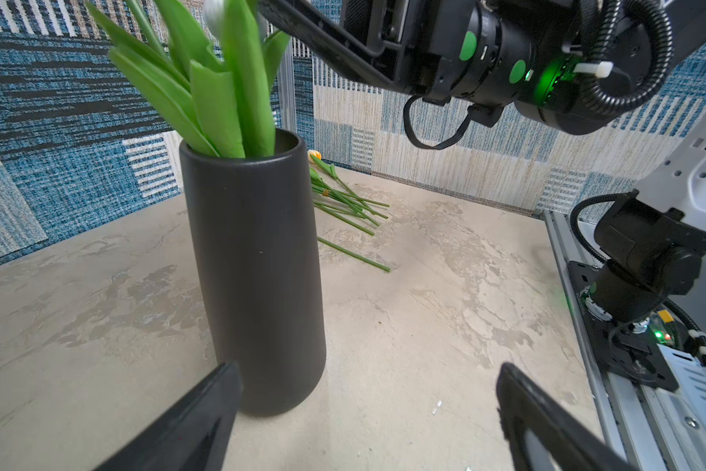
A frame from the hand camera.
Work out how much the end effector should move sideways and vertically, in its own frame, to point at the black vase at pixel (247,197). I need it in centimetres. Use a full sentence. It's 6.1 cm to the left and 3.6 cm up in the gripper's frame.
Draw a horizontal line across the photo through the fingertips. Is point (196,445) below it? Yes.
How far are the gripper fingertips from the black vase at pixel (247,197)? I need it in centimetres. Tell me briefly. About 10.1 cm.
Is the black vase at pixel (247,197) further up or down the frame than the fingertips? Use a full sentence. In the frame, the black vase at pixel (247,197) appears further up.
